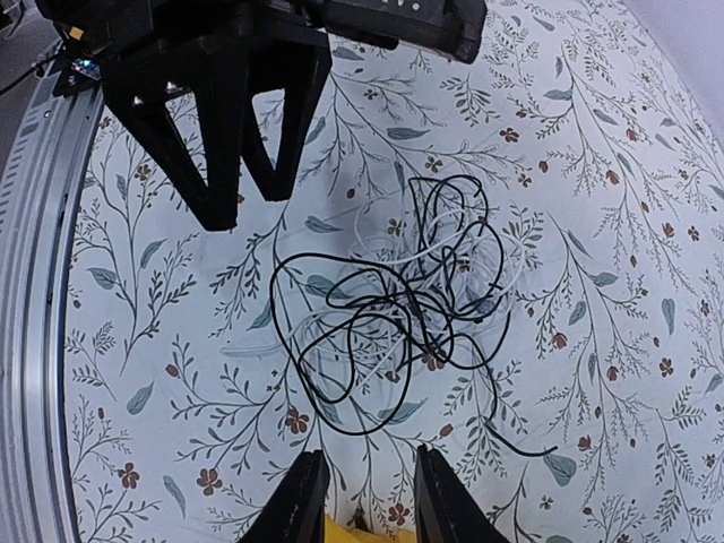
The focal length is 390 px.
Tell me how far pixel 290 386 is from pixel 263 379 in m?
0.018

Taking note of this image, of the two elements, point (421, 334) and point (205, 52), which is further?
point (421, 334)

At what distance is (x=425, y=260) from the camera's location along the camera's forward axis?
0.262m

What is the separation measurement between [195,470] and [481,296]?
22.5 cm

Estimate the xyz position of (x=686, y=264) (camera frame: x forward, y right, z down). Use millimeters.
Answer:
(268, 295, -4)

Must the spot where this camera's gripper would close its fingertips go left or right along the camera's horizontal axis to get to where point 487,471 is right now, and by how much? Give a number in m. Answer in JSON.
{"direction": "right", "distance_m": 0.078}

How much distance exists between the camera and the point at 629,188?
29.0 cm

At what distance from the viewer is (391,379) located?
236 millimetres

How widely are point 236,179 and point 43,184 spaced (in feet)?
0.976

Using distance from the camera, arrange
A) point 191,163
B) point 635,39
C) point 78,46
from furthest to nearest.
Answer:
1. point 635,39
2. point 78,46
3. point 191,163

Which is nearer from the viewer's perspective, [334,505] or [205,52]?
[205,52]

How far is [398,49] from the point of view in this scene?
331 millimetres

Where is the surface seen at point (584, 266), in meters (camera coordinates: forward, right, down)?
(0.264, 0.170, -0.002)

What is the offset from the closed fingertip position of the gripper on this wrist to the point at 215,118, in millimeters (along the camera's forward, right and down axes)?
(26, -52, -104)

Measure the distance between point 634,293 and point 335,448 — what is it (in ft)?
0.836

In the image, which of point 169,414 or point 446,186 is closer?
point 169,414

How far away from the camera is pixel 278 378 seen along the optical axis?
9.24 inches

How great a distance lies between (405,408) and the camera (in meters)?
0.231

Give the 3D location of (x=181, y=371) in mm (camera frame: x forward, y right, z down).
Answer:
(233, -122, 69)

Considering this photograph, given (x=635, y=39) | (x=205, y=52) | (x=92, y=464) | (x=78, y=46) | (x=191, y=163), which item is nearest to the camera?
(x=205, y=52)

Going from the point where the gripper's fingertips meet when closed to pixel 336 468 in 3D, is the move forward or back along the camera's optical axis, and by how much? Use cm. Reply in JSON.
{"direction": "forward", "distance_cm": 12.4}

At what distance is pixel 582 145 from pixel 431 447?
28.6 centimetres

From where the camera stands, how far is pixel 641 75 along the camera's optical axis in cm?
34.8

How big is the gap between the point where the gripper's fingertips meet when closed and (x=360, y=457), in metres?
0.142

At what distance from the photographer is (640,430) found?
0.223 metres

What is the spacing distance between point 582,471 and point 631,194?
0.787ft

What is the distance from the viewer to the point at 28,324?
9.27 inches
